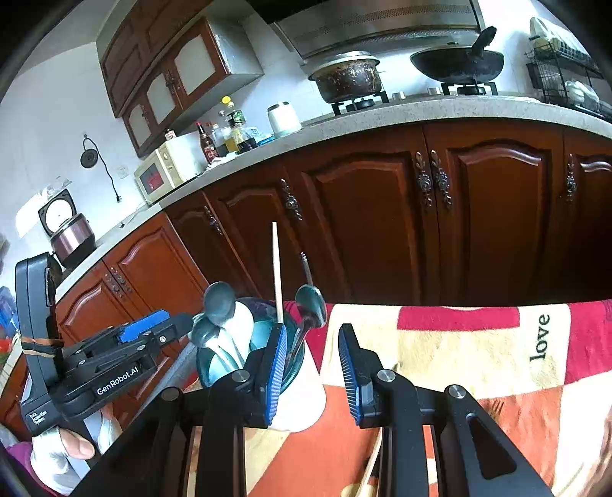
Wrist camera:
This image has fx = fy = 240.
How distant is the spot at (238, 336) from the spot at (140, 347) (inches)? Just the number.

5.4

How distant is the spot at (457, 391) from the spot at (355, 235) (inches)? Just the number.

26.1

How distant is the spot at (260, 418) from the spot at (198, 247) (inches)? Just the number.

46.6

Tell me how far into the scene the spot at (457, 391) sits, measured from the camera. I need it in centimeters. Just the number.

6.2

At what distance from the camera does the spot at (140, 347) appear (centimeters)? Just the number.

12.2

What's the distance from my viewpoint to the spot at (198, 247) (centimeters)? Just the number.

110.1

